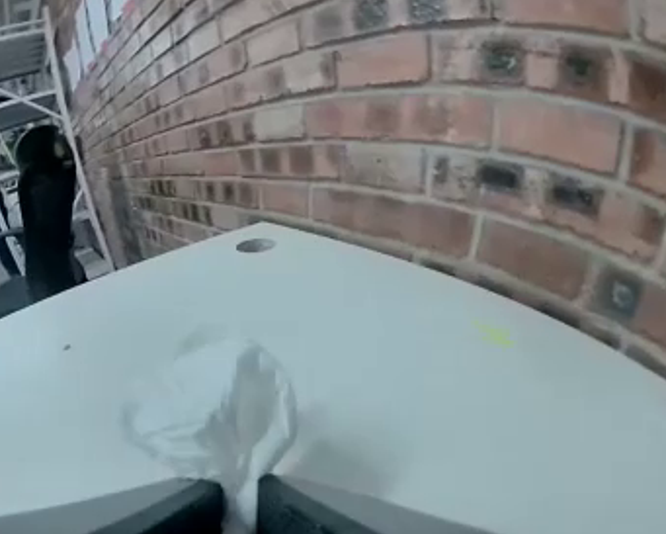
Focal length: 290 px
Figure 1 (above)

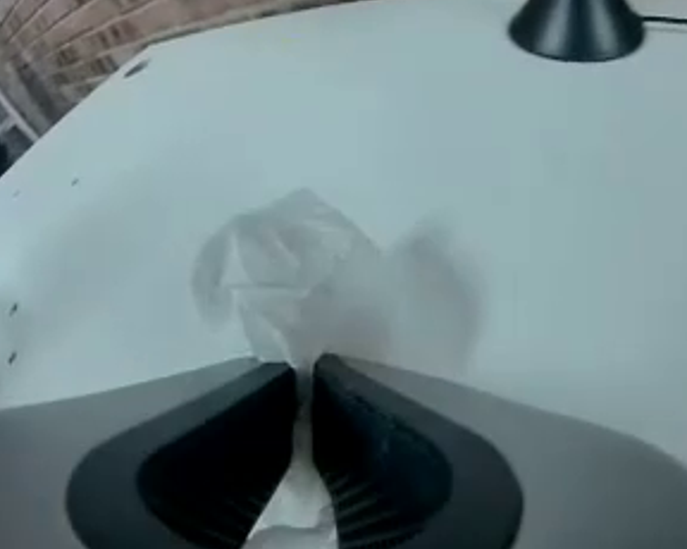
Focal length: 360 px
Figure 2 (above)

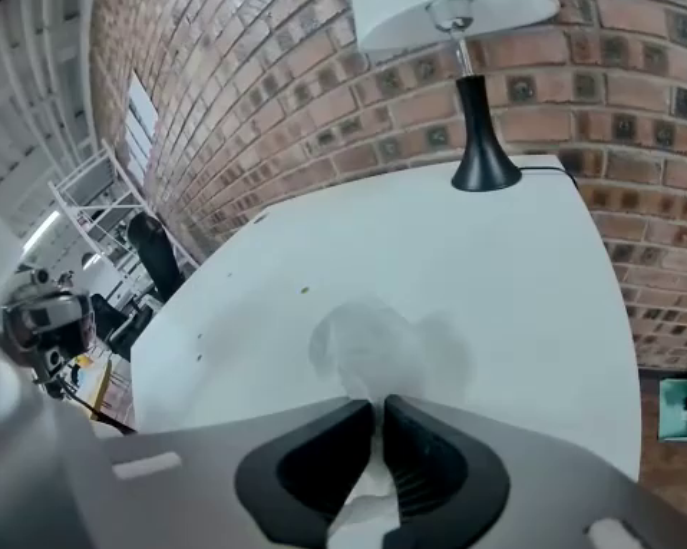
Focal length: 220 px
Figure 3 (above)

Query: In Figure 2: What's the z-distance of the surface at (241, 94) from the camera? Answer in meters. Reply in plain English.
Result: The depth at the surface at (241, 94) is 0.281 metres.
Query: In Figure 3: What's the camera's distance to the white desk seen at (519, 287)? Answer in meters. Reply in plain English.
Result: Relative to the camera, the white desk seen at (519, 287) sits at a depth of 0.119 metres.
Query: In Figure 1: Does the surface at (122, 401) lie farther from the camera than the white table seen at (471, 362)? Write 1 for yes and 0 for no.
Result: 0
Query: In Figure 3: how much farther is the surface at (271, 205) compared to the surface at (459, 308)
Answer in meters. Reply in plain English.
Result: Measured from the camera, the surface at (271, 205) sits behind the surface at (459, 308) by 0.598 metres.
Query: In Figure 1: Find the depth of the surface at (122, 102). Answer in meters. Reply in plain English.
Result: The surface at (122, 102) is at a depth of 0.798 metres.
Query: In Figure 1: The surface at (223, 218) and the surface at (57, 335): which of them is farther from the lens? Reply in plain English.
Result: Seen from the camera, of the surface at (223, 218) and the surface at (57, 335) the further one is the surface at (223, 218).
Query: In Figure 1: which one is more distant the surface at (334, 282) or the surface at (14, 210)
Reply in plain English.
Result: Of the surface at (334, 282) and the surface at (14, 210), the more distant from the viewpoint is the surface at (14, 210).
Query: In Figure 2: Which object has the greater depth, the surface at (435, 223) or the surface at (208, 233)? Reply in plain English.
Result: Between the surface at (435, 223) and the surface at (208, 233), the greater distance from the camera belongs to the surface at (208, 233).
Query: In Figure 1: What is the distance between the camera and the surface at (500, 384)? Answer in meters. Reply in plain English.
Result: The camera's distance to the surface at (500, 384) comes out to 0.199 metres.
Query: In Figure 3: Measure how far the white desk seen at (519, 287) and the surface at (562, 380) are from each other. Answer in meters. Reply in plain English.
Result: The straight-line distance between the white desk seen at (519, 287) and the surface at (562, 380) is 0.070 metres.
